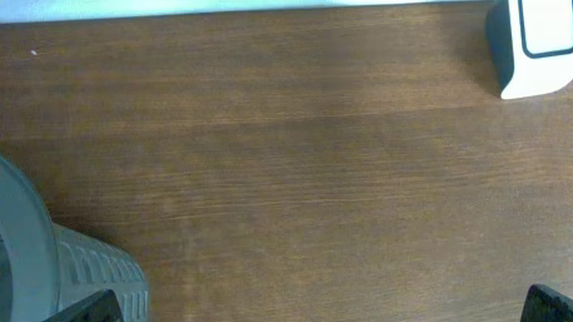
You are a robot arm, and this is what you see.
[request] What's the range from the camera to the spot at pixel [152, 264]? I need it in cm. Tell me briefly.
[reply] The spot at pixel [152, 264] sits 45.6 cm from the camera.
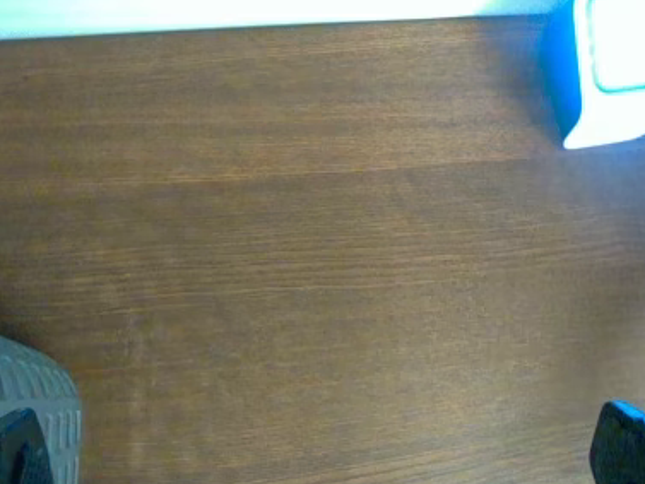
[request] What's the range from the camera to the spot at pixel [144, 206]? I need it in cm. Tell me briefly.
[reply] The spot at pixel [144, 206] sits 47.6 cm from the camera.
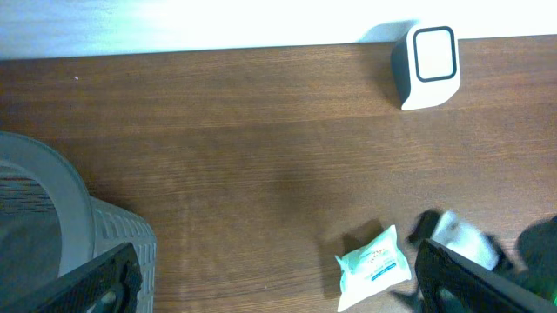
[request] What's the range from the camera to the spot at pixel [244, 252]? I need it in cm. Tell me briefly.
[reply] The spot at pixel [244, 252] sits 44.1 cm from the camera.
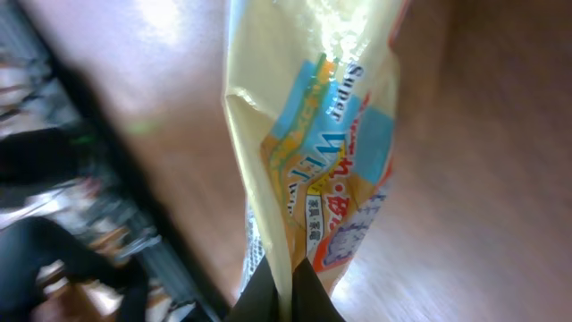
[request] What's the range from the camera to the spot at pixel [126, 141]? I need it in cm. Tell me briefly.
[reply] The spot at pixel [126, 141] sits 34.7 cm from the camera.
